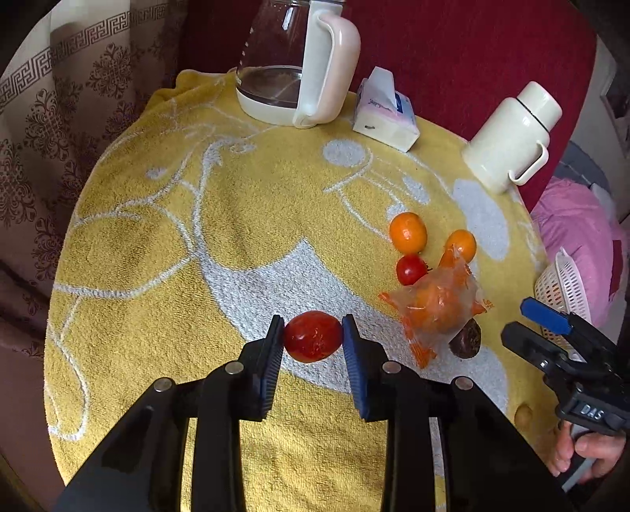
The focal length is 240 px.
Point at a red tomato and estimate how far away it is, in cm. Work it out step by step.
Position in the image: (314, 334)
Endpoints: (286, 350), (338, 321)
Apparent span = sqrt((338 - 286)^2 + (350 - 321)^2) = 60 px
Actual span ≈ 2.9 cm
Distance = focal length * actual span / apparent span = 240 * 2.9 / 60 = 11.6 cm
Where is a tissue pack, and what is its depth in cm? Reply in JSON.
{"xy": [384, 112], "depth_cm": 27.4}
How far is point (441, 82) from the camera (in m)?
0.584
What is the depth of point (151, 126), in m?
0.209
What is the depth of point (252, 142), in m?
0.246
